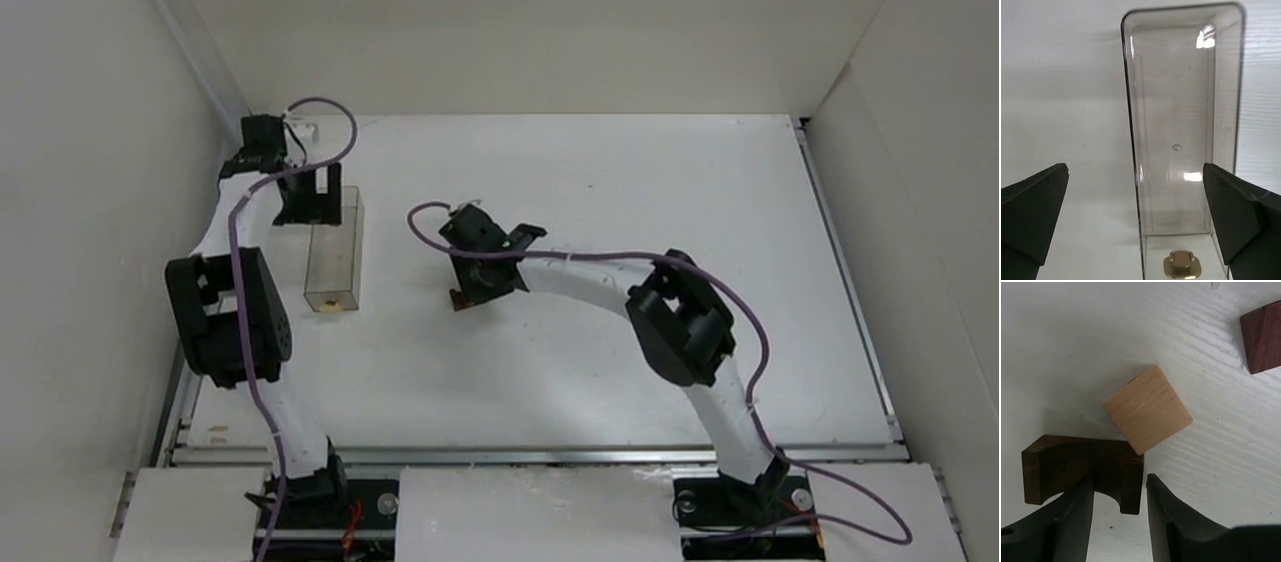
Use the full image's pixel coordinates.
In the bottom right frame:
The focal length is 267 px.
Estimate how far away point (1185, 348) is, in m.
0.133
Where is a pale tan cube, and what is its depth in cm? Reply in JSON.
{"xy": [1148, 418], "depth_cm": 11.7}
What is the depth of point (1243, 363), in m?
0.134
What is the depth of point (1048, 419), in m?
0.150
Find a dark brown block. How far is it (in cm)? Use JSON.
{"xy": [1081, 470], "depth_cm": 14.4}
